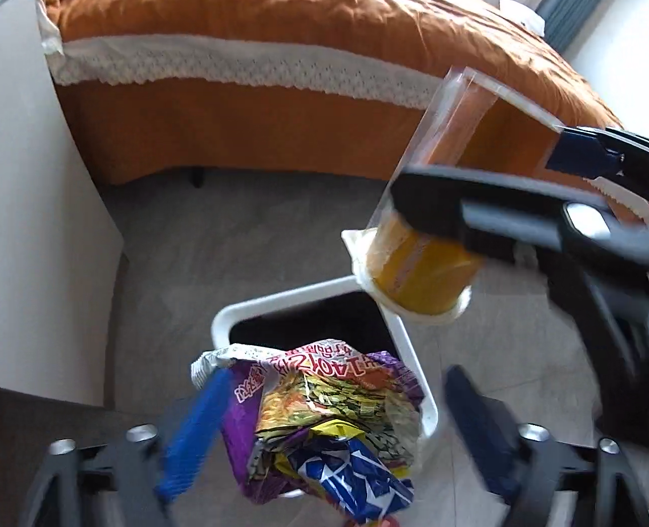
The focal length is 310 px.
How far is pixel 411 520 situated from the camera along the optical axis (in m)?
0.456

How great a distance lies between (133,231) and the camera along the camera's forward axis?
642 millimetres

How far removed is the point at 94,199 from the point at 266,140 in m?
0.332

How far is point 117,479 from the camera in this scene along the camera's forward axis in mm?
50

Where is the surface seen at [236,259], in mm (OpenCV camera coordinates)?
(-194, -11, 664)

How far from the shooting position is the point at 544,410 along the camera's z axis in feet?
2.068

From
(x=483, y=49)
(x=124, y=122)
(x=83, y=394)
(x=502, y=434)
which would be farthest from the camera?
(x=124, y=122)

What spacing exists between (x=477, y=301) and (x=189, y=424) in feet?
2.621

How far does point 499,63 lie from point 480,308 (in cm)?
59.0

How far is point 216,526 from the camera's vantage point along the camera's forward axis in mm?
393

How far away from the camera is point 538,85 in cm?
42.5

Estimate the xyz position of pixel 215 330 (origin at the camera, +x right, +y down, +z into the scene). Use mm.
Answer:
(-111, 66, 298)

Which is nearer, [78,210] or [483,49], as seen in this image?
[78,210]

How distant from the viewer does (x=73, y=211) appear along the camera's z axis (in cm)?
33.4

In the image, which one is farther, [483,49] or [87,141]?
[87,141]

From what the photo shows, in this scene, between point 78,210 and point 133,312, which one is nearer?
point 78,210

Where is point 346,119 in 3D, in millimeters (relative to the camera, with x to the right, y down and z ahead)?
(38, -262, 521)

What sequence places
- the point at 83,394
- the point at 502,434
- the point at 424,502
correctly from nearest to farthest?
the point at 502,434 < the point at 83,394 < the point at 424,502

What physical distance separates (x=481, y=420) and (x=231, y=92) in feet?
1.743

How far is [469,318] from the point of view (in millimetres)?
712

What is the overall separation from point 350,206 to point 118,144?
1.884ft

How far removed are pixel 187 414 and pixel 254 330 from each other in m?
0.254

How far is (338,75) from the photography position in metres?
0.432
